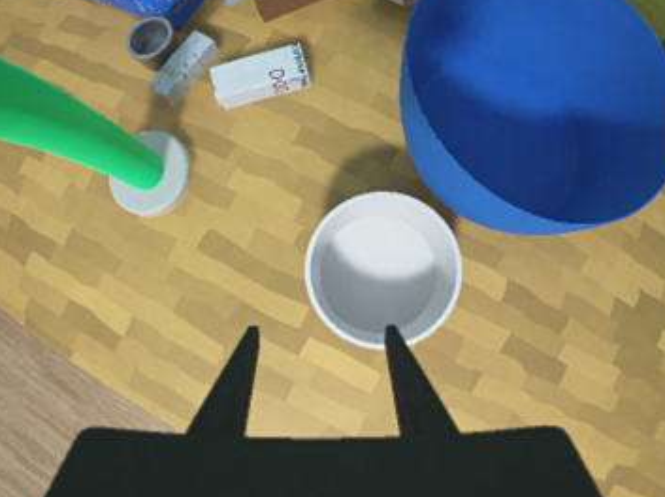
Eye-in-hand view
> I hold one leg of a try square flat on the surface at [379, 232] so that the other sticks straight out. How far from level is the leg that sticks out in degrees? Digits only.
90
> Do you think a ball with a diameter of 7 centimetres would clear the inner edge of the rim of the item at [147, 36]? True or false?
False.
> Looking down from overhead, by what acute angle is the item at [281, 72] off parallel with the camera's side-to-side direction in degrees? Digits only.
14
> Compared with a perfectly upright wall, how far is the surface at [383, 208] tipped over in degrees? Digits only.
5
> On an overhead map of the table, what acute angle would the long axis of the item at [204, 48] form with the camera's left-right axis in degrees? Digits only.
53
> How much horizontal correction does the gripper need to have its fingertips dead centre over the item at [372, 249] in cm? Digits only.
5
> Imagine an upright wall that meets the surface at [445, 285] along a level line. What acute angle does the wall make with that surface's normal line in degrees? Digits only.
85
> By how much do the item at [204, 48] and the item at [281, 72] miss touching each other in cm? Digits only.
2
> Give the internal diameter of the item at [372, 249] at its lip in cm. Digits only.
12
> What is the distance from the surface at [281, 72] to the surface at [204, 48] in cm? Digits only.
9
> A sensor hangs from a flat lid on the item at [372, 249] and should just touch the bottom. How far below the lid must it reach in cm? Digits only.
7
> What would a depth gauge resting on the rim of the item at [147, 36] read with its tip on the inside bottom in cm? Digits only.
3
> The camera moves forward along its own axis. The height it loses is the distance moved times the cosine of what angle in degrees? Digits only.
6
